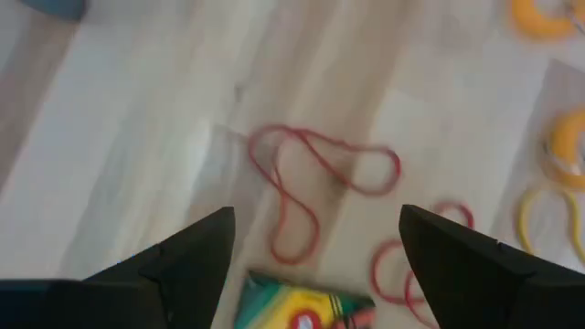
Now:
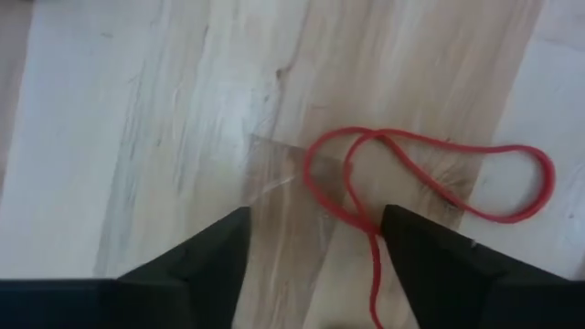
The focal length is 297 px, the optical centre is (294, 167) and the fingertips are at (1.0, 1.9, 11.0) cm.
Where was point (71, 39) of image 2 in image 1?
[102, 51]
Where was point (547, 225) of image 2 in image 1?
[397, 197]
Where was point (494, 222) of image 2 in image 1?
[367, 195]
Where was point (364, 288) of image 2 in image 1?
[271, 227]
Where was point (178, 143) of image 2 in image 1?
[163, 128]
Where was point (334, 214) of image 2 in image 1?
[265, 182]
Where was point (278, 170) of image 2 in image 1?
[231, 149]
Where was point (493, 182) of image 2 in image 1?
[366, 169]
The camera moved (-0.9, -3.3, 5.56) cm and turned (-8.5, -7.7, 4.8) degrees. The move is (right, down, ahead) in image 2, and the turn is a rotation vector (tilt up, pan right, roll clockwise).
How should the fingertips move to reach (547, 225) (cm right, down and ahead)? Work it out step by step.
In image 1: (397, 197)
Lens distortion: small
Without the rotation = (397, 197) rotated by (8.5, 7.7, -4.8) degrees = (444, 142)
Parallax in x = 444 - 547 = -103 px
Pixels from centre = 444 - 294 = 150 px
Depth = (focal length * move right - pixels from centre * move ahead) / parallax = (297 * (-0.9) - 150 * 5.56) / (-103) = (-267.3 - 834) / (-103) = -1101.3 / (-103) = 10.7 cm
Right of the camera = (x - centre x) * depth / focal length = (547 - 294) * 10.7 / 297 = 9.1 cm
Down from the camera = (y - centre y) * depth / focal length = (225 - 167) * 10.7 / 297 = 2.1 cm
Offset = (right, down, depth) - fingertips = (9.1, 2.1, 10.7) - (1.0, 1.9, 11.0) = (8.1, 0.2, -0.3) cm
Between the fingers? no
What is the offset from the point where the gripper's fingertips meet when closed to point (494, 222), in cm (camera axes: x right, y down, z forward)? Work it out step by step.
In image 1: (367, 195)
Lens distortion: small
Without the rotation = (367, 195) rotated by (8.5, 7.7, -4.8) degrees = (411, 143)
Parallax in x = 411 - 494 = -83 px
Pixels from centre = 411 - 294 = 117 px
Depth = (focal length * move right - pixels from centre * move ahead) / parallax = (297 * (-0.9) - 117 * 5.56) / (-83) = (-267.3 - 650.52) / (-83) = -917.82 / (-83) = 11.1 cm
Right of the camera = (x - centre x) * depth / focal length = (494 - 294) * 11.1 / 297 = 7.5 cm
Down from the camera = (y - centre y) * depth / focal length = (222 - 167) * 11.1 / 297 = 2.1 cm
Offset = (right, down, depth) - fingertips = (7.5, 2.1, 11.1) - (1.0, 1.9, 11.0) = (6.5, 0.2, 0.1) cm
Between the fingers? no
